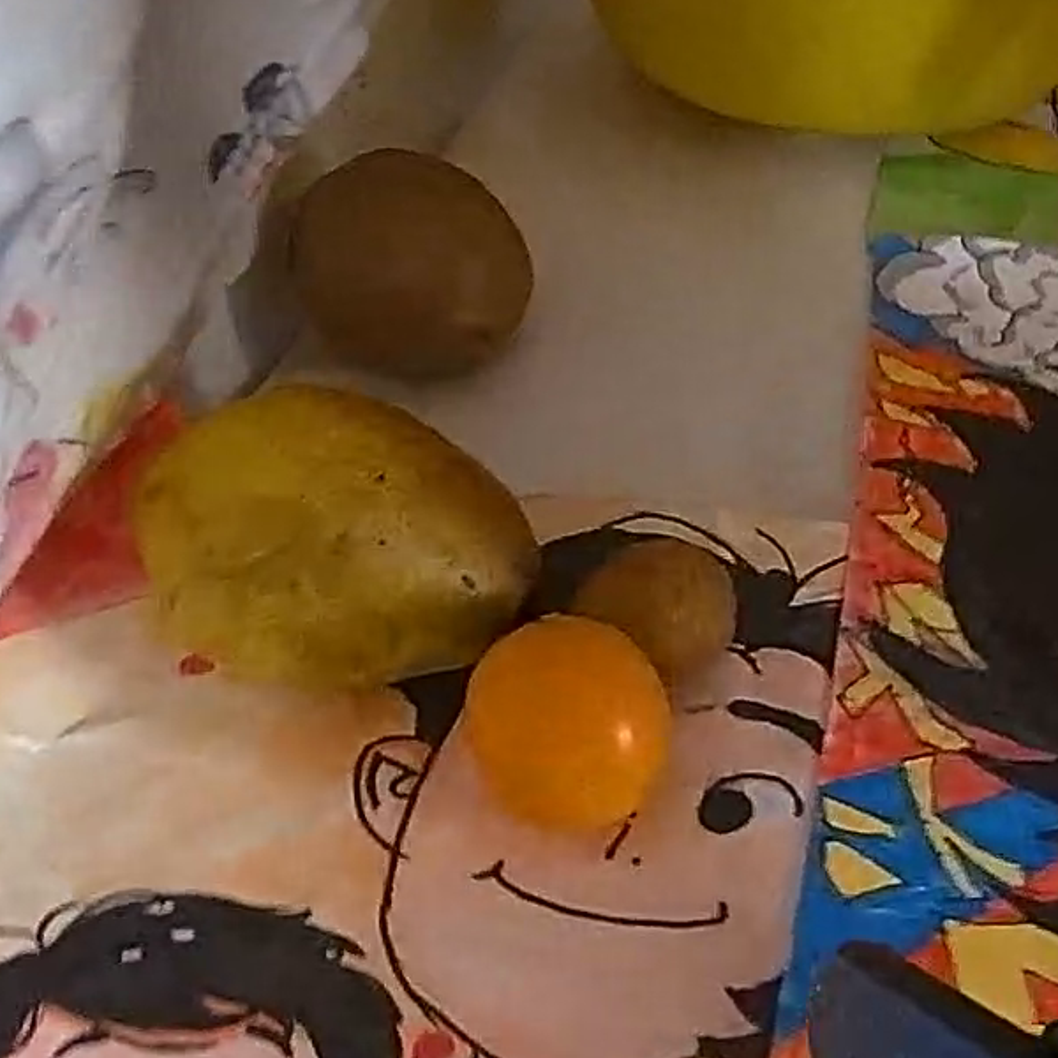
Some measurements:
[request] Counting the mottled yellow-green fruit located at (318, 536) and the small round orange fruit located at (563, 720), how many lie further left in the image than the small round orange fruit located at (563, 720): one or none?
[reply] one
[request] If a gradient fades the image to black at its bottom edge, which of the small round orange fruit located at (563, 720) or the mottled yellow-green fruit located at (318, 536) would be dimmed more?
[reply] the small round orange fruit
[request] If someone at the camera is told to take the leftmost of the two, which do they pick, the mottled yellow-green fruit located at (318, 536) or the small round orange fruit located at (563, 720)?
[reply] the mottled yellow-green fruit
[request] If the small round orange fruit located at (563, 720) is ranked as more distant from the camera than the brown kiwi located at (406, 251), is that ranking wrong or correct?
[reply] wrong
